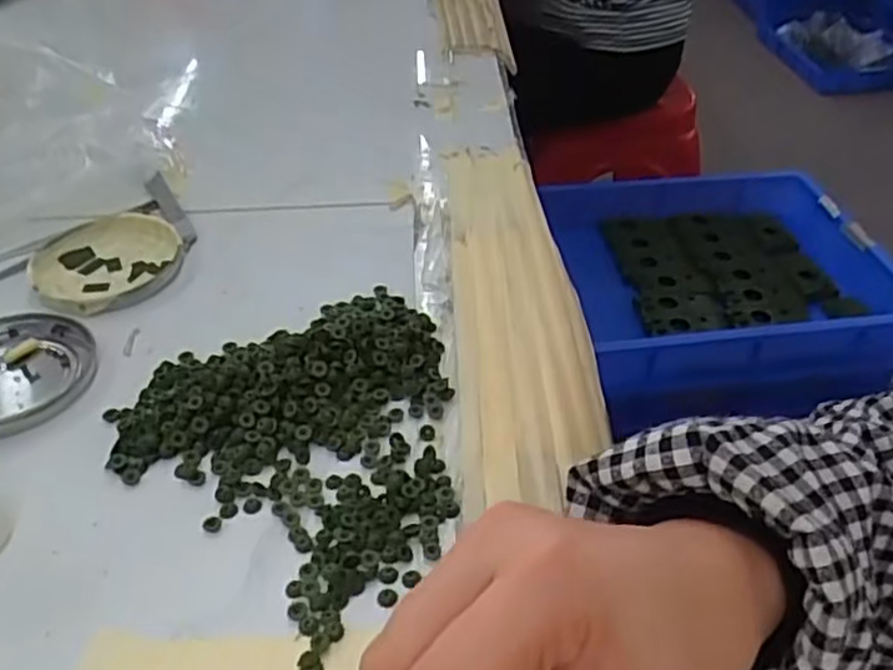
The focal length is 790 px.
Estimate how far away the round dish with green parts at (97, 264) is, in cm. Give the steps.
Endpoints: (39, 300), (177, 231)
Real size ≈ 8.5 cm
Size in pixels = sqrt((177 - 39)^2 + (300 - 231)^2) = 154 px
Distance = focal length * real size / size in pixels = 790 * 8.5 / 154 = 43.6 cm
